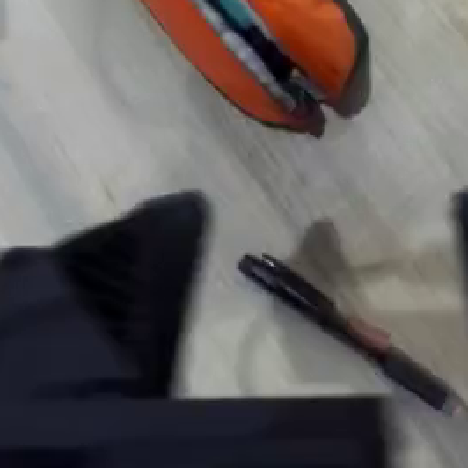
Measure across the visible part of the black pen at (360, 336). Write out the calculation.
Actual span ≈ 13.8 cm
Edge pixels: (246, 255), (466, 411)
Span in pixels = √((466 - 246)² + (411 - 255)²) = 270 px
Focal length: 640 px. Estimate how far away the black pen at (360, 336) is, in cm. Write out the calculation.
Distance = focal length · actual span / span in pixels = 640 · 13.8 / 270 = 32.7 cm
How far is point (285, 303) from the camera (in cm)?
34.0
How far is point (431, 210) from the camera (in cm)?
33.8
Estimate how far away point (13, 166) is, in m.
0.378
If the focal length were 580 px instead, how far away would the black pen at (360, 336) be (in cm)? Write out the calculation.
Distance = focal length · actual span / span in pixels = 580 · 13.8 / 270 = 29.6 cm
